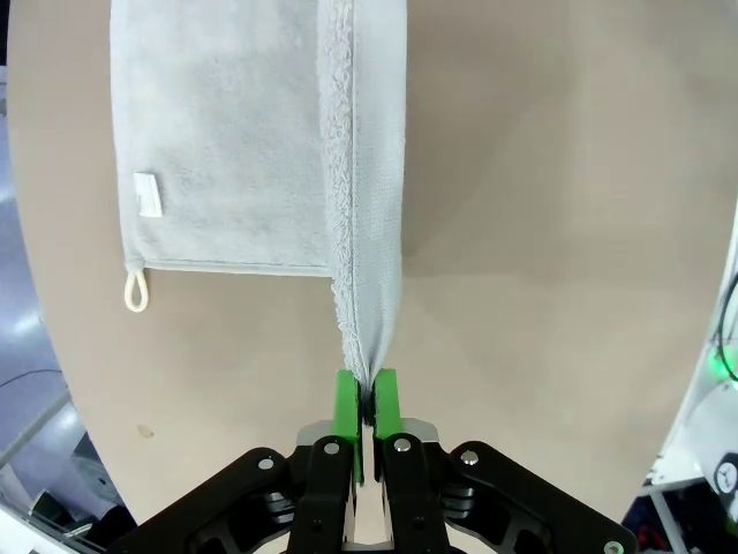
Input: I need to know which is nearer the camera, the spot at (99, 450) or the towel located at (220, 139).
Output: the towel located at (220, 139)
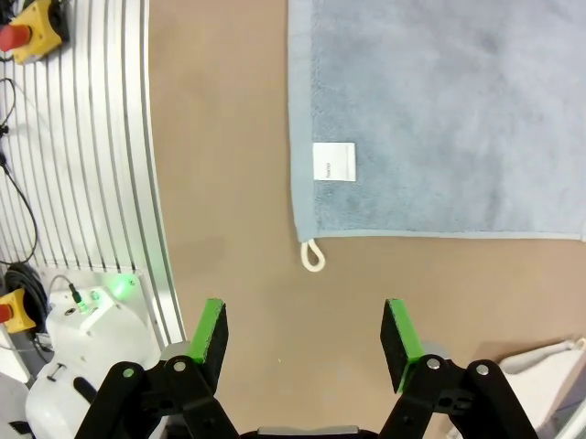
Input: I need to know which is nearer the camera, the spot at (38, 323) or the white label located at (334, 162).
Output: the white label located at (334, 162)
